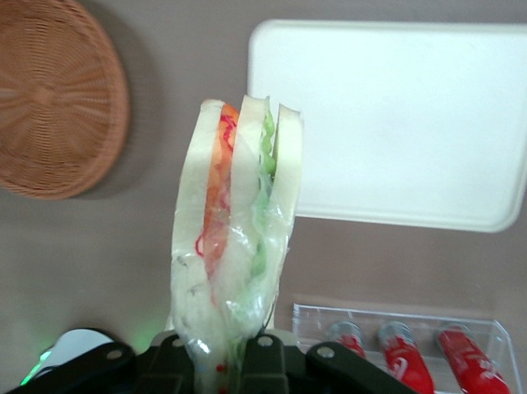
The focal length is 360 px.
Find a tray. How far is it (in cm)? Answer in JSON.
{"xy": [406, 118], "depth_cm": 48.7}
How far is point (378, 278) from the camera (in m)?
0.552
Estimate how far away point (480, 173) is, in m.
0.492
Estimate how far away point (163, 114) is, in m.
0.532
